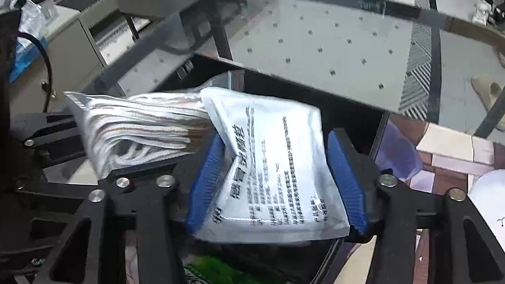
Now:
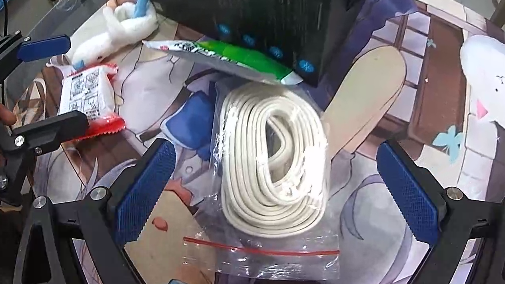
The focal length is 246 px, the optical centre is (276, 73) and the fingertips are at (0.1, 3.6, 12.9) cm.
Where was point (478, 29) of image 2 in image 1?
[485, 165]
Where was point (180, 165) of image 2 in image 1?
out of view
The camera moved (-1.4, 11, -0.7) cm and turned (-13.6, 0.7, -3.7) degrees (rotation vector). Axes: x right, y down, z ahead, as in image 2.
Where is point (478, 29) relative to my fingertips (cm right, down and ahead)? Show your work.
Same point in image 1: (485, 165)
Lens distortion: too large to triangulate
Depth: about 19.1 cm
Right of the camera: about 21.4 cm
Down from the camera: about -4.7 cm
Offset = (right, down, depth) - fingertips = (21.4, -4.7, 19.1) - (0.1, 3.6, 12.9) = (21.3, -8.3, 6.2) cm
Would the fingertips close on that exact spot? no
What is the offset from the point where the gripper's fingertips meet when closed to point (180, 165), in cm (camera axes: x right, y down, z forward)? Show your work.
Same point in image 1: out of view, so can't triangulate
Depth: about 13.2 cm
Right of the camera: about -5.7 cm
Down from the camera: about 5.5 cm
Offset = (right, down, depth) - fingertips = (-5.7, 5.5, 13.2) - (0.1, 3.6, 12.9) = (-5.8, 1.9, 0.3) cm
Would the fingertips close on that exact spot? no
